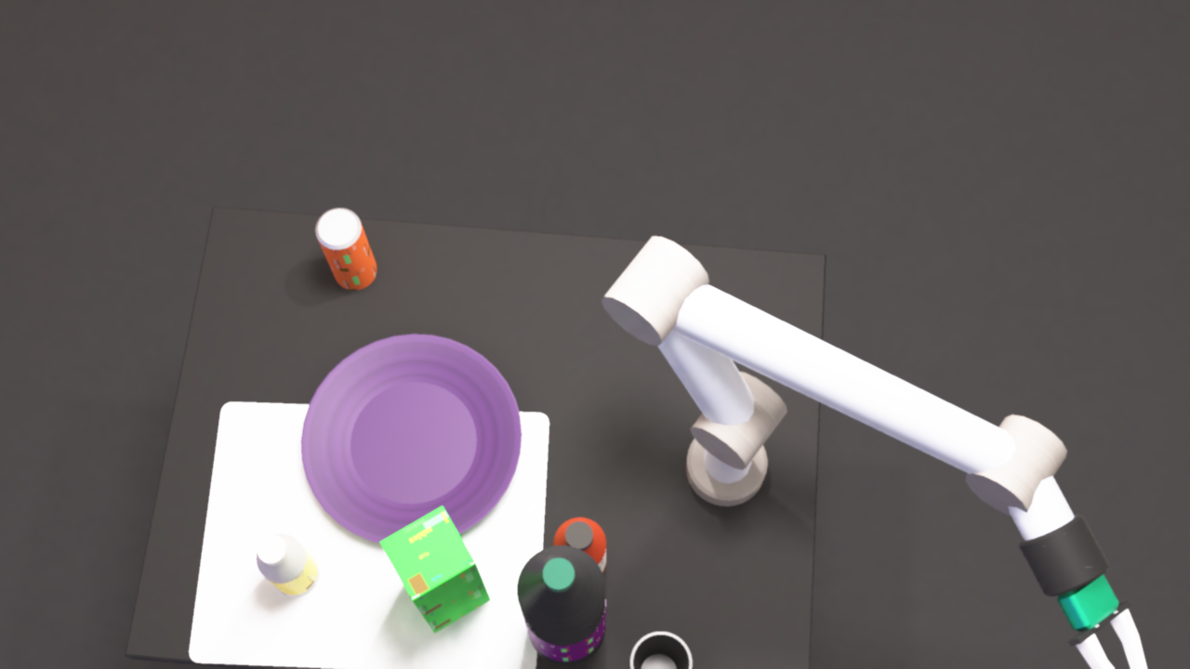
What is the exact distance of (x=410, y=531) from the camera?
151.8 centimetres

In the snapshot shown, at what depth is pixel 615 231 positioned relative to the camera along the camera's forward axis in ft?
9.030

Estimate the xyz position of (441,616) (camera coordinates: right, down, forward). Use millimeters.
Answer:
(-169, 310, 1630)

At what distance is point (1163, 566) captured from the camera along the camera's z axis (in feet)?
8.293

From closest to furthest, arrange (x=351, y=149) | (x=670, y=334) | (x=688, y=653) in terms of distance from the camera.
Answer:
(x=670, y=334)
(x=688, y=653)
(x=351, y=149)

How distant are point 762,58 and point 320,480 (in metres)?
1.493

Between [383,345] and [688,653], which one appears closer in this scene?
[688,653]

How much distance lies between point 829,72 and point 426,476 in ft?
4.781

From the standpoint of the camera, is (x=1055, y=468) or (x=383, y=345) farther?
(x=383, y=345)

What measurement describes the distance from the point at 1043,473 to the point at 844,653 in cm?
107.3

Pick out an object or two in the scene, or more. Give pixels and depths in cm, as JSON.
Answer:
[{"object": "box", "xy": [436, 570], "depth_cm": 150.3}, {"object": "bottle", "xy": [287, 565], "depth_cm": 160.1}]

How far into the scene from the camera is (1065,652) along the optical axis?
2479 mm

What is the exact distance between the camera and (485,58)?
288.3 cm

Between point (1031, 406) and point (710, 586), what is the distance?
113.5 centimetres

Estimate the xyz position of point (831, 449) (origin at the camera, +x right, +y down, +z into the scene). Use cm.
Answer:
(41.5, 20.1, 260.4)

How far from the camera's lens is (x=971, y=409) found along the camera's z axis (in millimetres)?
2628

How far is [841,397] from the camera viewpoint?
1.442m

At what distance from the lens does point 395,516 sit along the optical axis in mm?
1726
